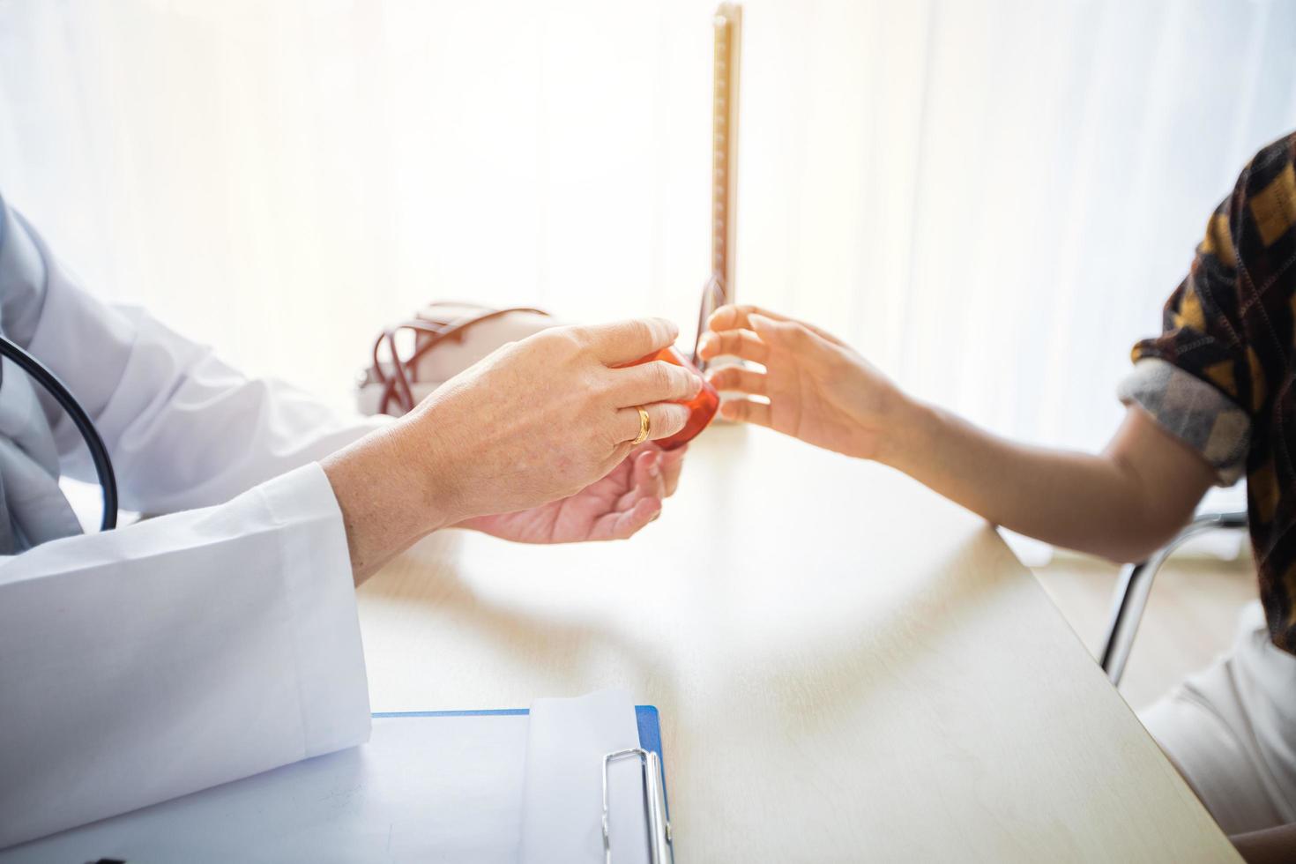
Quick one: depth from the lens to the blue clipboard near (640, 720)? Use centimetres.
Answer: 50.3 centimetres
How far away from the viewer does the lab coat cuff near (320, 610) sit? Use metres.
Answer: 0.512 metres
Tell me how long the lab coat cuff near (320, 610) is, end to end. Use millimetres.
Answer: 155 millimetres
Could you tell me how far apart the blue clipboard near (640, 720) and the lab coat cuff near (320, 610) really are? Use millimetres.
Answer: 186 millimetres
